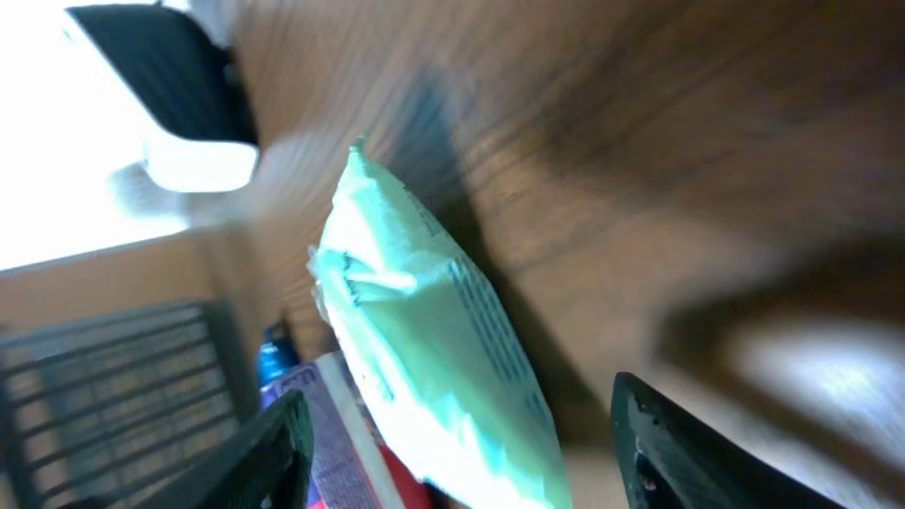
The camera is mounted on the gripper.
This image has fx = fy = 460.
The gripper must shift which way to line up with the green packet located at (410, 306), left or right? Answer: left
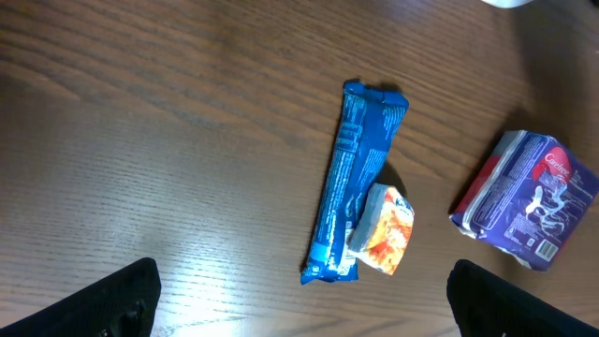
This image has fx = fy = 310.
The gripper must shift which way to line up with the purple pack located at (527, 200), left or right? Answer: right
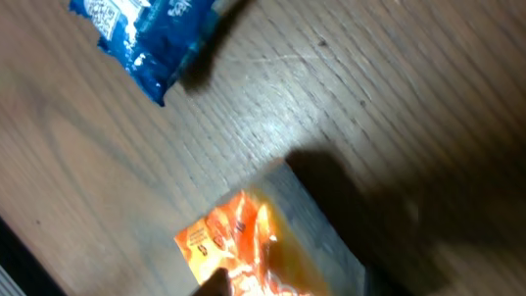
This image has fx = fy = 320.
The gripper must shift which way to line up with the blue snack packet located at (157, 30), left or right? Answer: left
